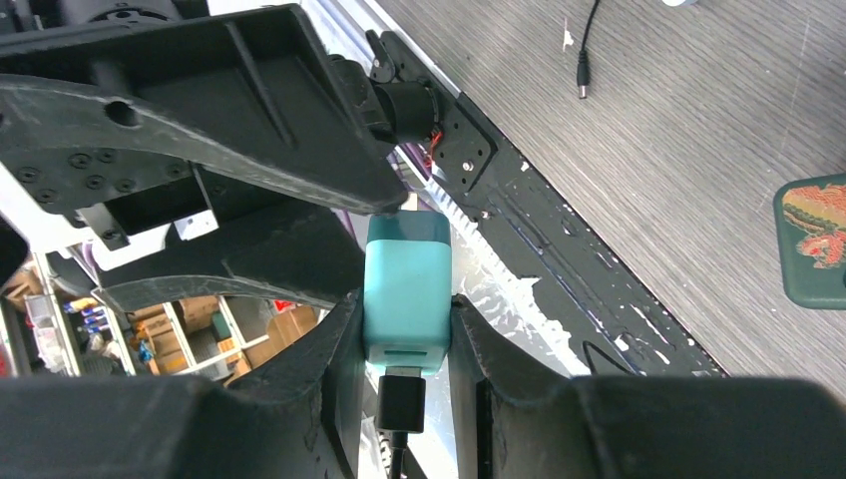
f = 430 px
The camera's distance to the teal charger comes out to 131 millimetres.
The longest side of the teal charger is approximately 48 millimetres.
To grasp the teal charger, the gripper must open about 26 millimetres.
